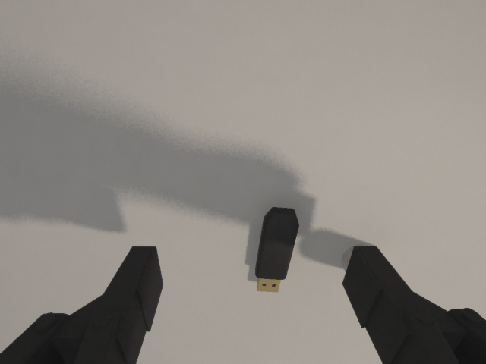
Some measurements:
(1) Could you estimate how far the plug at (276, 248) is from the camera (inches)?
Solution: roughly 5 in
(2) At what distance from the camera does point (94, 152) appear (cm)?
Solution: roughly 11 cm
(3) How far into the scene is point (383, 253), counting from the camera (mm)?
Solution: roughly 139 mm
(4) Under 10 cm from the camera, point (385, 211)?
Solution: no
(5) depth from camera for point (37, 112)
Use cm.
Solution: roughly 10 cm
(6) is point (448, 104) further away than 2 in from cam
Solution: yes
